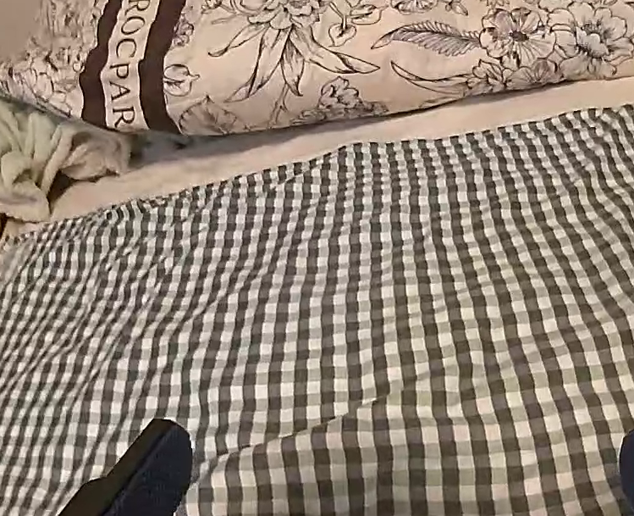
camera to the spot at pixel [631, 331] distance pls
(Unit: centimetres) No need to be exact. Around 29 cm.
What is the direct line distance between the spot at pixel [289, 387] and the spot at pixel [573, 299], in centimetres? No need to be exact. Around 21 cm.
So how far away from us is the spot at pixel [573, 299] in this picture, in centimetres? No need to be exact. Around 34 cm.
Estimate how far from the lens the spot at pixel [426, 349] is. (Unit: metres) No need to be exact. Around 0.34 m.
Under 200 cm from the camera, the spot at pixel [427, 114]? Yes.
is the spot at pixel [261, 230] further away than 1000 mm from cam No.
